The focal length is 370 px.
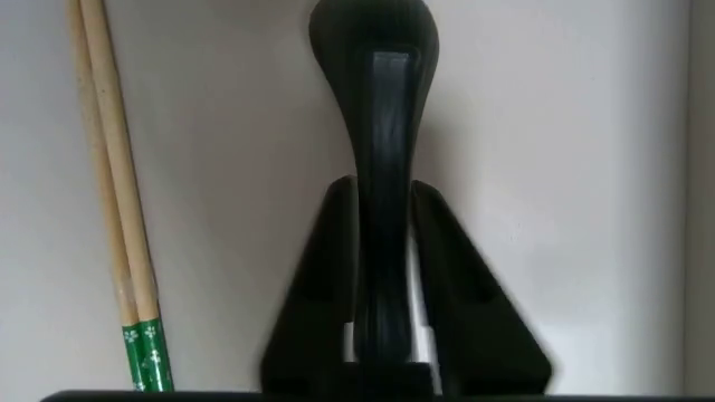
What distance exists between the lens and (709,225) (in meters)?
0.141

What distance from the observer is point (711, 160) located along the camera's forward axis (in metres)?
0.138

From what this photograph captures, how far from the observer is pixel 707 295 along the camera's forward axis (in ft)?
0.479

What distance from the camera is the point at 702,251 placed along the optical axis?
145mm

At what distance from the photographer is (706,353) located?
150 millimetres
